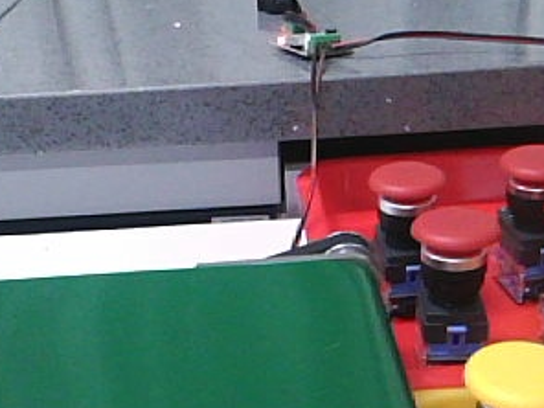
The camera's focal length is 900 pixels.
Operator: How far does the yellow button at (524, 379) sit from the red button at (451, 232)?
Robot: 0.108 metres
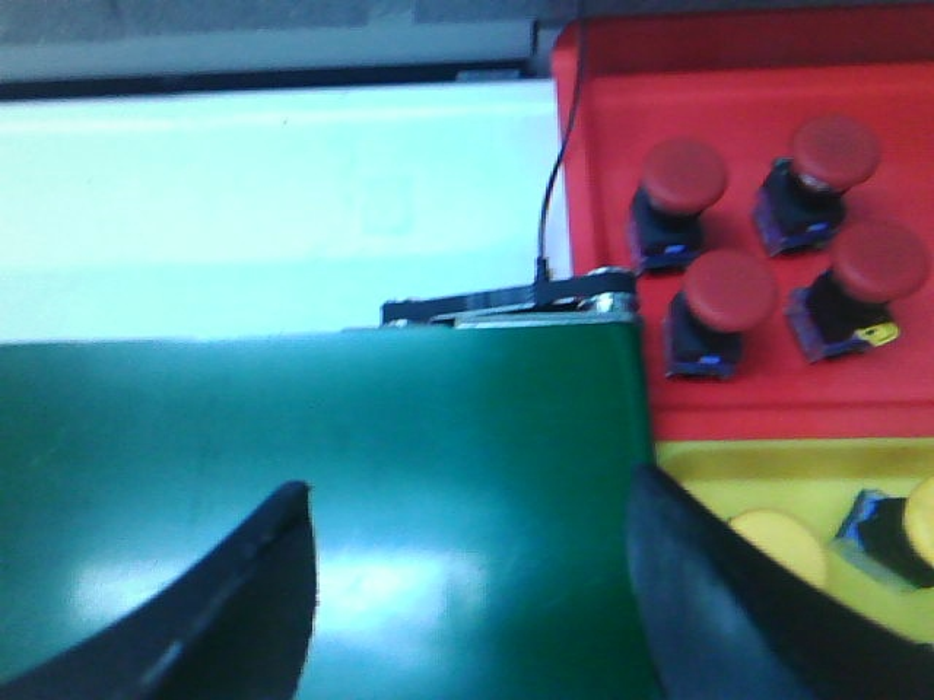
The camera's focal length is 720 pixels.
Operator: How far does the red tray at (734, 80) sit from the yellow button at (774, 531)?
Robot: 0.280 metres
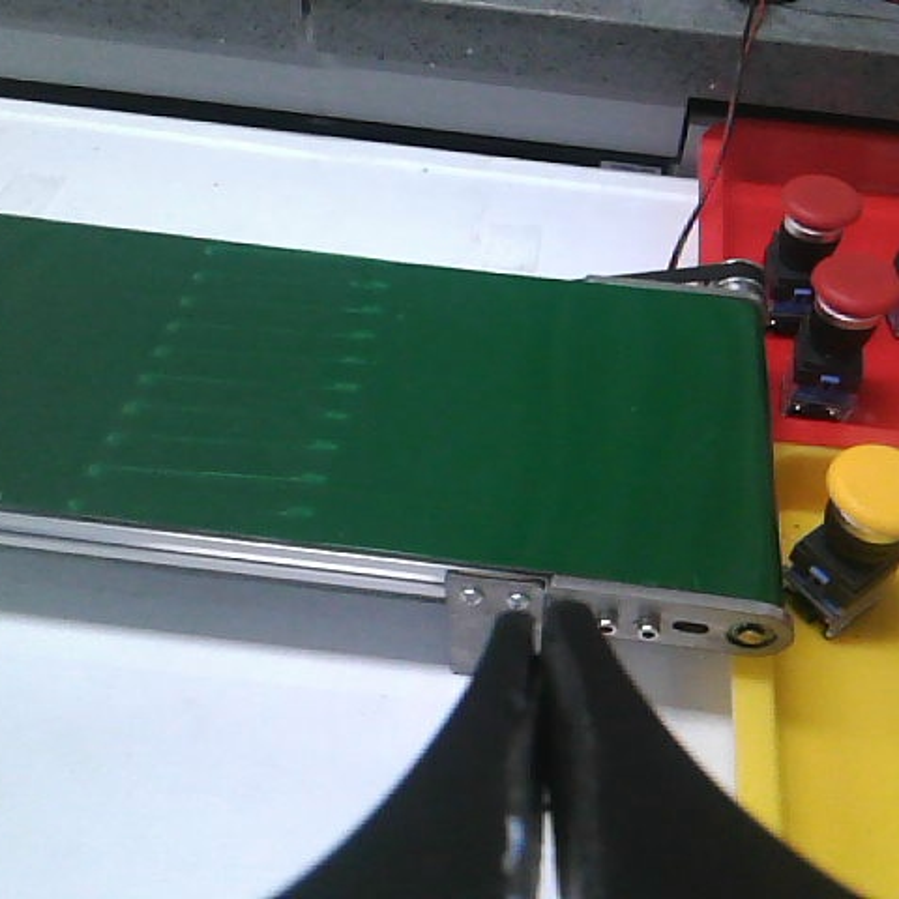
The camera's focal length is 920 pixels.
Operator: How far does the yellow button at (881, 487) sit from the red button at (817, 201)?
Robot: 0.167 metres
